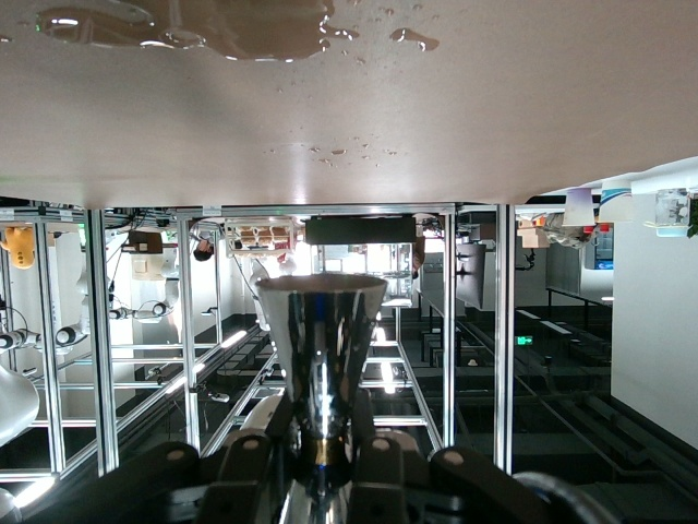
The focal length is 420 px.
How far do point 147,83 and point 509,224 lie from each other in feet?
3.430

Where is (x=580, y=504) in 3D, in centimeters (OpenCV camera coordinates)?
(5.0, 5.2, 9.2)

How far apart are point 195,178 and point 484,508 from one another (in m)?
0.662

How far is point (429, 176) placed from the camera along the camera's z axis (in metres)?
0.691

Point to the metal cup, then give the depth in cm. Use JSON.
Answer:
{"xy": [324, 329], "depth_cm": 11.9}

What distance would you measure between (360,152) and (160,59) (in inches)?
11.18

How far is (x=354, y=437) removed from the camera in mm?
127

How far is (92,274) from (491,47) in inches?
50.81

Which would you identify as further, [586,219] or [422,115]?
[586,219]

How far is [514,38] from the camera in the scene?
0.686ft

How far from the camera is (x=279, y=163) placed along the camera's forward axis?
547mm

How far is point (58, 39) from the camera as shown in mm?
201

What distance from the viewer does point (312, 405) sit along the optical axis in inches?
4.92

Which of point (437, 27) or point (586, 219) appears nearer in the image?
point (437, 27)

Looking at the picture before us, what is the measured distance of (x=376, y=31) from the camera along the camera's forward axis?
7.82 inches

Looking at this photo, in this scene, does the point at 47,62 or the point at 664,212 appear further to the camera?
the point at 664,212

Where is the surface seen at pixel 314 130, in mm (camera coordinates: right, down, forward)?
(-34, -124, 385)

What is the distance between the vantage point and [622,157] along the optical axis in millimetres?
550
